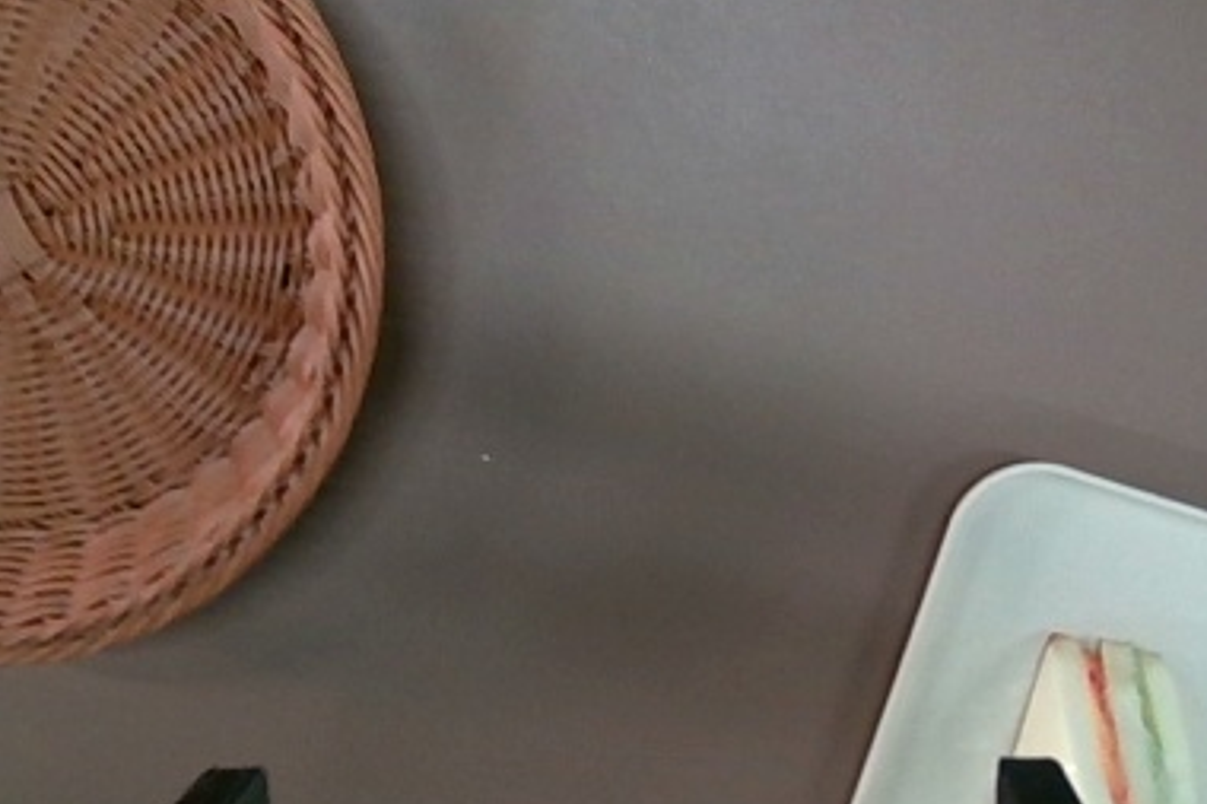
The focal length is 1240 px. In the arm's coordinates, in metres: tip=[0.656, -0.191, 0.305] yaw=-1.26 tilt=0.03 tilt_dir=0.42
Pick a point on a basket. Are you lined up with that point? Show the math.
Basket: pixel (42, 217)
Where the gripper would land: (684, 364)
Gap right in the picture ≈ -0.229 m
Gap up in the picture ≈ 0.058 m
Picture right, in the arm's axes = (cos(yaw), sin(yaw)) = (cos(-1.26), sin(-1.26)) = (0.306, -0.952)
Picture up, in the arm's axes = (-sin(yaw), cos(yaw)) = (0.952, 0.306)
Move = gap right × picture right + gap up × picture up = -0.229 × (0.306, -0.952) + 0.058 × (0.952, 0.306) = (-0.015, 0.236) m
Target = tip + move = (0.656, -0.191) + (-0.015, 0.236) = (0.641, 0.045) m
Distance to move = √((-0.015)² + 0.236²) = 0.236 m
Lined up (within 0.02 m)? 0.236 ≥ 0.02, so no
